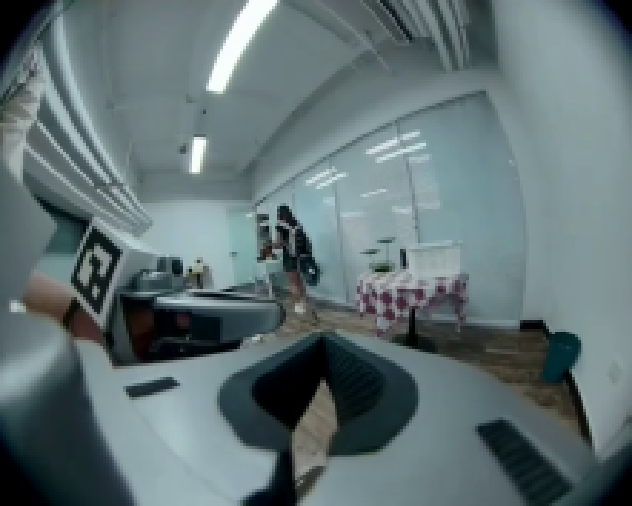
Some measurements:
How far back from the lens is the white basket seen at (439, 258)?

It's about 0.8 m away.

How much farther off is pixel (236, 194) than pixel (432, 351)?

It's 3.2 m deeper.

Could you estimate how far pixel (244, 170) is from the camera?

Around 4.3 m.

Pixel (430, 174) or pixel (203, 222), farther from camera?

It's pixel (203, 222).

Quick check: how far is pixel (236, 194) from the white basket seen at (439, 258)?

4.9 m

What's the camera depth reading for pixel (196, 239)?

Pixel (196, 239) sits about 3.5 m away.

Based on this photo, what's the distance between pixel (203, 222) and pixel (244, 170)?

1.9 m

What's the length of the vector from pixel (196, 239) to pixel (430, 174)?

Roughly 4.7 m.

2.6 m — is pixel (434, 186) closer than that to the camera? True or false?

True.

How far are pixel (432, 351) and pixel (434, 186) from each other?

That's roughly 1.6 m.

